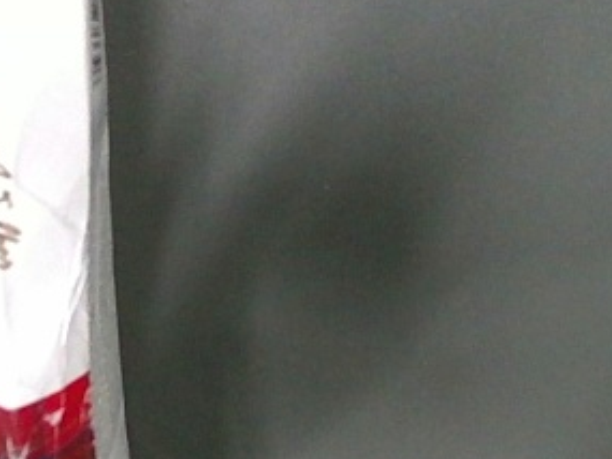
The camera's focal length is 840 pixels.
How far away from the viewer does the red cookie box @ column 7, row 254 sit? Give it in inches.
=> 4.8 inches
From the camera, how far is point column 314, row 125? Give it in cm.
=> 23.8 centimetres
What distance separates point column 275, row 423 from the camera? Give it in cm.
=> 25.6 centimetres
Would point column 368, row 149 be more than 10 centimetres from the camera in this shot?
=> yes
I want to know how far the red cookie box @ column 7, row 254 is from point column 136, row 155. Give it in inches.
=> 4.3 inches
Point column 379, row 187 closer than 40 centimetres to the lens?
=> yes
